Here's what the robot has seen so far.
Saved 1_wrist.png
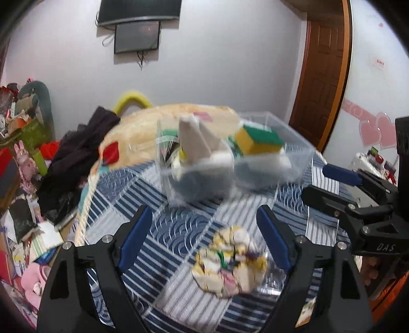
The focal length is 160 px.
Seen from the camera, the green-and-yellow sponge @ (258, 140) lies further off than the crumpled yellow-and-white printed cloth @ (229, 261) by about 52 millimetres.
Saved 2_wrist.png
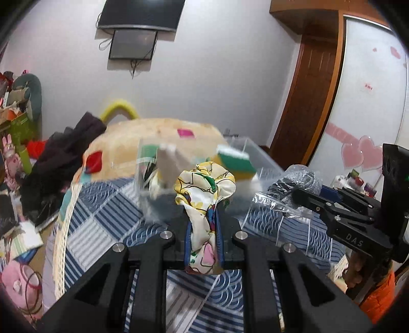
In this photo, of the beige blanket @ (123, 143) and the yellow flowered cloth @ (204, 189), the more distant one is the beige blanket.
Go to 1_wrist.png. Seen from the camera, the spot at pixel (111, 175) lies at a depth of 266 millimetres.
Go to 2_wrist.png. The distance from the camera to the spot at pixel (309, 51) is 1399 millimetres.
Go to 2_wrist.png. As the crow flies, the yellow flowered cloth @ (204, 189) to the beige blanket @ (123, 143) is 523 millimetres.
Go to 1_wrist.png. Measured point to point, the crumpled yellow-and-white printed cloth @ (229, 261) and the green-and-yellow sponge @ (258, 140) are 157 millimetres apart.
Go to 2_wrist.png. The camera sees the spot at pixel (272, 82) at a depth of 1809 millimetres.
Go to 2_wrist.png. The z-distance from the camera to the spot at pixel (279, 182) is 175 millimetres.
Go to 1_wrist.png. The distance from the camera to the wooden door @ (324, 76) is 1309 millimetres.
